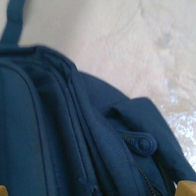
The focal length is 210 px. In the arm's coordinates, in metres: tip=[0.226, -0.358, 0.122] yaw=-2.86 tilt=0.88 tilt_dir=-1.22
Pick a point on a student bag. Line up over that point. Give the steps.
Student bag: pixel (25, 148)
Going straight down, the gripper lands at: (93, 195)
Gap right in the picture ≈ -0.045 m
Gap up in the picture ≈ 0.029 m
Picture right, in the arm's axes = (cos(yaw), sin(yaw)) = (cos(-2.86), sin(-2.86)) = (-0.961, -0.278)
Picture up, in the arm's axes = (-sin(yaw), cos(yaw)) = (0.278, -0.961)
Move = gap right × picture right + gap up × picture up = -0.045 × (-0.961, -0.278) + 0.029 × (0.278, -0.961) = (0.051, -0.015) m
New position = tip + move = (0.226, -0.358) + (0.051, -0.015) = (0.277, -0.373) m
Distance to move = √(0.051² + (-0.015)²) = 0.053 m
Lined up to begin with (within 0.02 m)? 0.053 ≥ 0.02, so no
